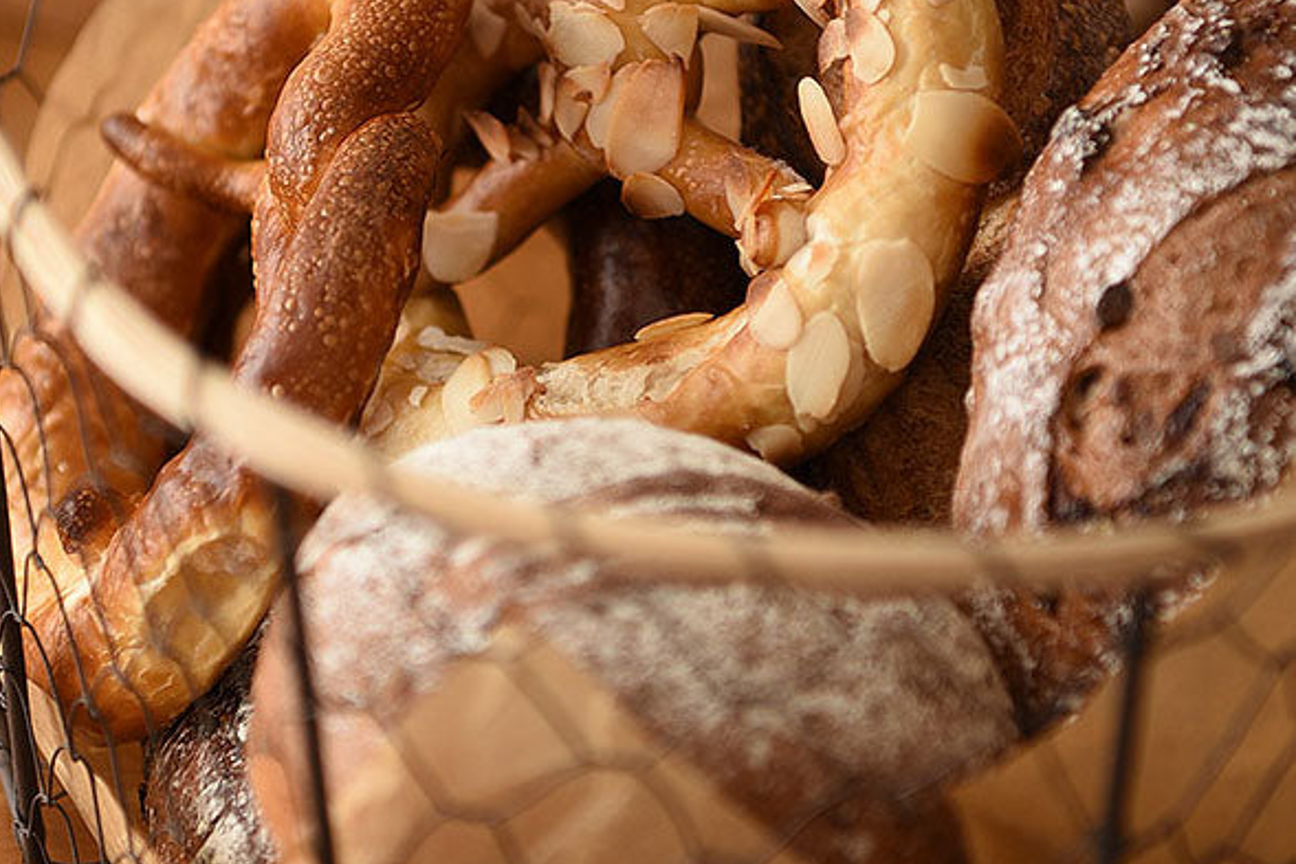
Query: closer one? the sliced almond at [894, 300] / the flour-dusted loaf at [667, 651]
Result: The flour-dusted loaf is in front.
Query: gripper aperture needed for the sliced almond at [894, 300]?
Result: About 1.3 cm across.
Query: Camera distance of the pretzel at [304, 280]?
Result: It's about 54.7 cm away.
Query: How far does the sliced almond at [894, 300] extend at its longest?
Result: It's about 2.1 cm long.
